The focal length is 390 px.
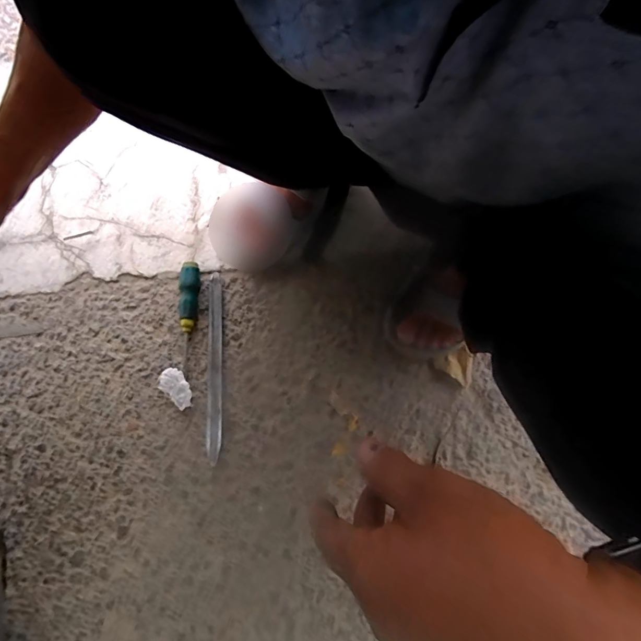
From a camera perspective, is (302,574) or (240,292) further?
(240,292)

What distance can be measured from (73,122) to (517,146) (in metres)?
0.419

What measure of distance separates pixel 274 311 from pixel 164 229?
0.737 ft

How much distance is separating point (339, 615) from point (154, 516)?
258 mm

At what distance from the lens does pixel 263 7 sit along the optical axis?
0.705 ft

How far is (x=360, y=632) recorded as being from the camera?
50.2 centimetres

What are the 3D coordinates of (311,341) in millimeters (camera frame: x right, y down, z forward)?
(-18, 29, 578)

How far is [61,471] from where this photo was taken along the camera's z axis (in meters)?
0.498

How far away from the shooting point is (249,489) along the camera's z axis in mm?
518

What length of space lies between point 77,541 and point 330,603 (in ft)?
1.075

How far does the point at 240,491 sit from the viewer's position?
517mm

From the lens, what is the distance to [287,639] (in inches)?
19.11

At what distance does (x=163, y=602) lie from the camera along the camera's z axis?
1.559ft

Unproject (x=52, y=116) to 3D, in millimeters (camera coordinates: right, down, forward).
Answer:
(-279, -213, 363)

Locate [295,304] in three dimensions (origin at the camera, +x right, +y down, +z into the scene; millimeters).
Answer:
(-41, -27, 581)

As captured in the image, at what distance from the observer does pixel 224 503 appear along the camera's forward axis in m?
0.511

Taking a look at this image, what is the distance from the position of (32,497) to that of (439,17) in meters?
0.648

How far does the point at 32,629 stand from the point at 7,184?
522 mm

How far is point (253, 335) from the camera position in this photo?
1.860 feet

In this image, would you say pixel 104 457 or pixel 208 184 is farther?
pixel 208 184

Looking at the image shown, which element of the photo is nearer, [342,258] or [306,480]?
[306,480]
